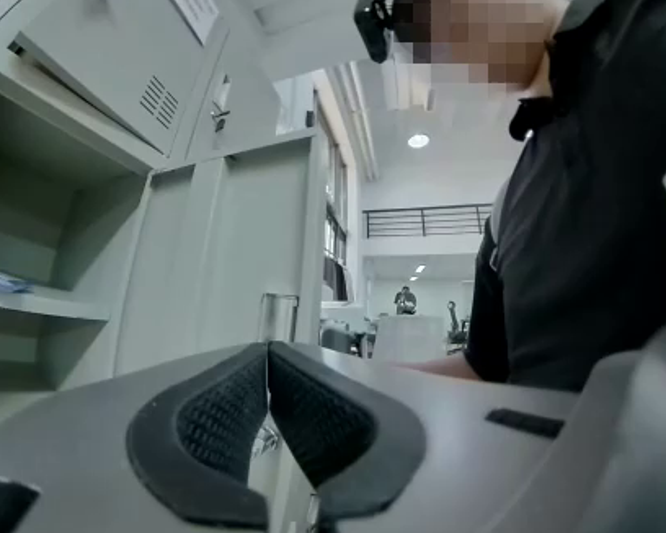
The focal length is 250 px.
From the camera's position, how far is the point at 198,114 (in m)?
0.344

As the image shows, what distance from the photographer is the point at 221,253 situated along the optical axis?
0.265 m

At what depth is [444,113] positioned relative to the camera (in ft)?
13.854

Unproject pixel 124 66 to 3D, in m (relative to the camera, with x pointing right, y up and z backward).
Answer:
(-0.257, 0.261, -0.179)

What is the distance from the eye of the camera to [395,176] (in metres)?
5.760

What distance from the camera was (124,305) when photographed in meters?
0.249

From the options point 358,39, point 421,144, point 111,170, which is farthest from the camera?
point 421,144

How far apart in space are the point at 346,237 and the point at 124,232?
4897 mm

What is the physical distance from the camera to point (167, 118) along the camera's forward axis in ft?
0.907

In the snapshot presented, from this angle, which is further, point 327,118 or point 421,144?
point 421,144

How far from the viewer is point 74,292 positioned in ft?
1.007

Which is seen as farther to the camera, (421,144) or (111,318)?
(421,144)

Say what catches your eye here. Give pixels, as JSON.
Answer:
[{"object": "person", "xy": [594, 194]}]

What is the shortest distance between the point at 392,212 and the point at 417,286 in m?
1.792

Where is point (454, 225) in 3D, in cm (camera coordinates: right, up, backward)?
(276.3, 84.9, -549.5)

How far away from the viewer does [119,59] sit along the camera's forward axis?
0.168 m

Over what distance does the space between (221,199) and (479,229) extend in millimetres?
6202

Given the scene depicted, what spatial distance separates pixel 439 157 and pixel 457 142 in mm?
550
